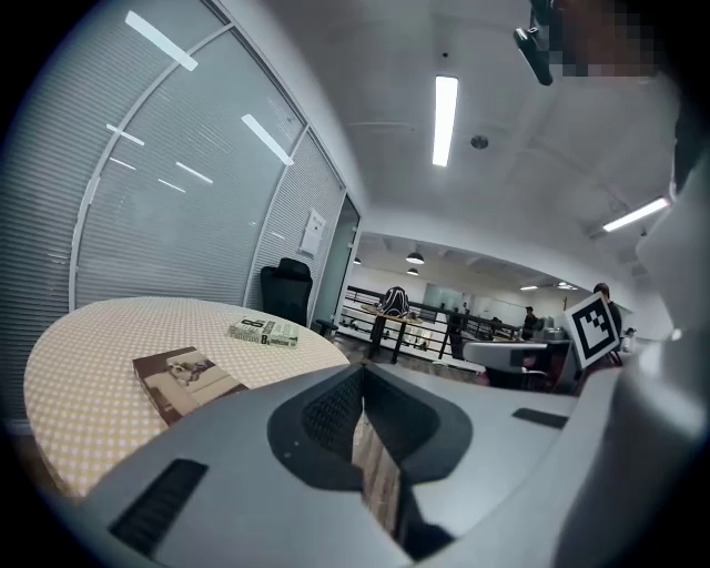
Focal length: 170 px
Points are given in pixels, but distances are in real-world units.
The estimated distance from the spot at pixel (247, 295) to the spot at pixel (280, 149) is one hundred nineteen centimetres.
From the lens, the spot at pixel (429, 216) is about two hundred seventy-nine centimetres away.
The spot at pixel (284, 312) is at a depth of one hundred thirty-five centimetres.
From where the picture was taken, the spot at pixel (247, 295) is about one hundred sixteen centimetres away.
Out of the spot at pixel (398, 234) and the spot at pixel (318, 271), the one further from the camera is the spot at pixel (398, 234).
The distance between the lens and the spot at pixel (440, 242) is two hundred seventy centimetres.
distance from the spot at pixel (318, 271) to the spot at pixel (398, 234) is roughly one hundred sixty-four centimetres
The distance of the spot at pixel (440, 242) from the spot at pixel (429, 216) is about fifty-two centimetres.
